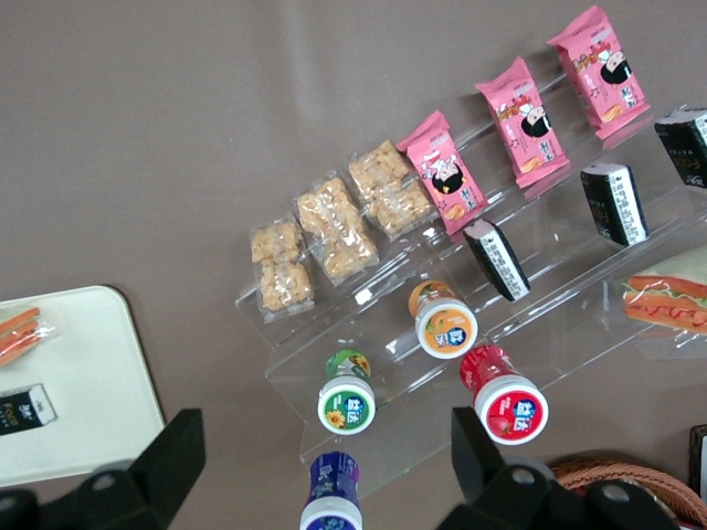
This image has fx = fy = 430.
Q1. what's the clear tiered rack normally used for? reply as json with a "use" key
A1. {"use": "holding and displaying small items in rows"}

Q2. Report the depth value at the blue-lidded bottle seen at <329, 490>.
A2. 0.384 meters

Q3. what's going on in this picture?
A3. a clear tiered rack holds rows of packaged snacks, small round containers and a wrapped sandwich, with a white tray to the left and black gripper parts at the bottom.

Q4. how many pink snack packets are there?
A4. there are three pink snack packets.

